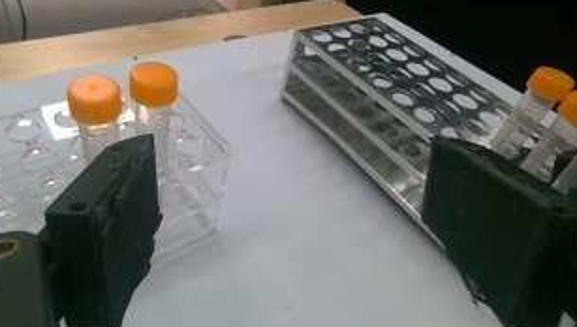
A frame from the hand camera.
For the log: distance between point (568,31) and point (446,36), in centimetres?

30.8 cm

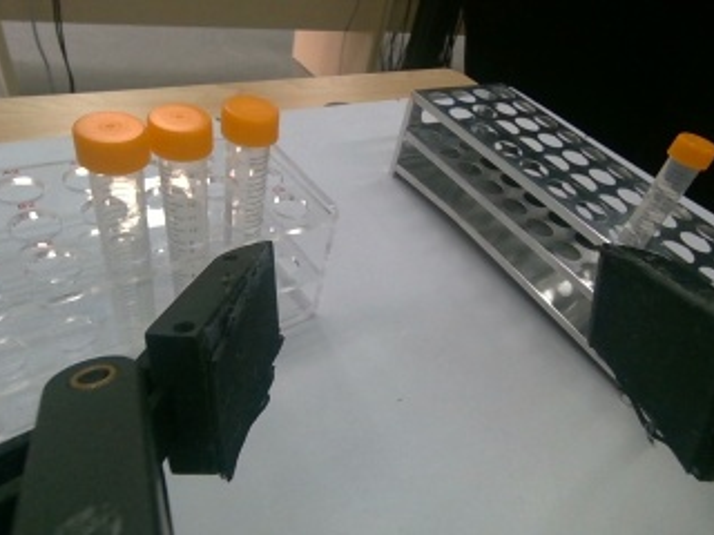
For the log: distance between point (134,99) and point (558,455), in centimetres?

44.0 cm

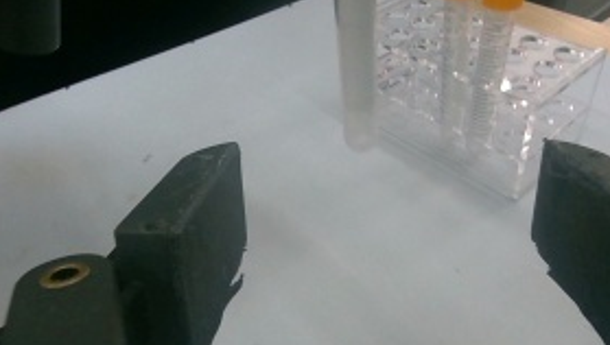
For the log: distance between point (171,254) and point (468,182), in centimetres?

26.3 cm

